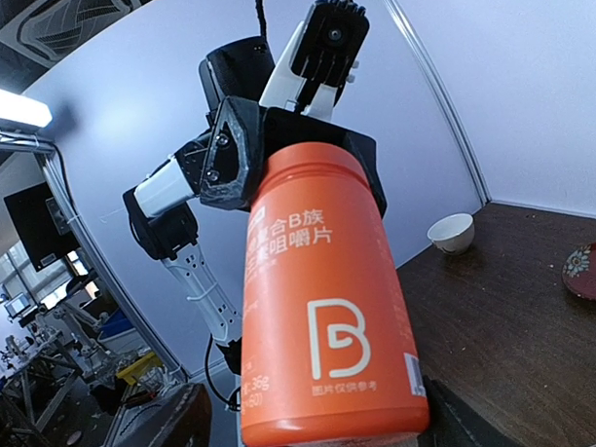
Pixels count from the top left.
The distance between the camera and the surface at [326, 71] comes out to 0.190 meters.
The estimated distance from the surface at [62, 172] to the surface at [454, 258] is 0.987 meters.
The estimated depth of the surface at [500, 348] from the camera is 0.409 meters.
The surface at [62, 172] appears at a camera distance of 0.692 meters.
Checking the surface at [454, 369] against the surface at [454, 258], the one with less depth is the surface at [454, 369].
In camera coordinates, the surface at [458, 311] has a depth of 0.545 meters.
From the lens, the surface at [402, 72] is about 0.820 meters away.
